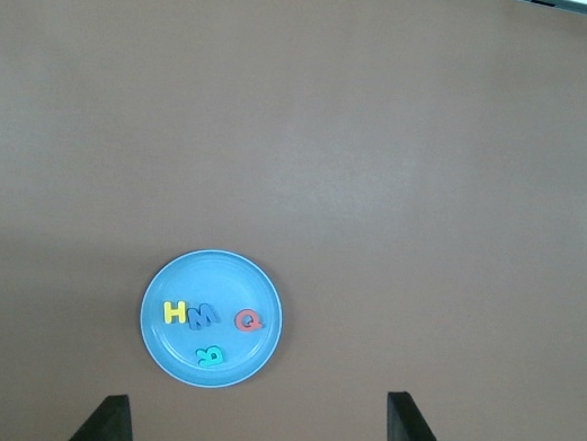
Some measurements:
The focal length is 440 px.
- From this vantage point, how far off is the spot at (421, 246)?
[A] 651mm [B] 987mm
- [A]
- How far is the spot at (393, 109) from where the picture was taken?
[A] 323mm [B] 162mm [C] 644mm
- [C]
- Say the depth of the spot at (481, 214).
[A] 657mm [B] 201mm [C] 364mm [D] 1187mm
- [A]
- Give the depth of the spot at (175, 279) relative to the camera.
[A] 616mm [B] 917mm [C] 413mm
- [A]
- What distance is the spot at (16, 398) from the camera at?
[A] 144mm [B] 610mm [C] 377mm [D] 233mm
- [B]
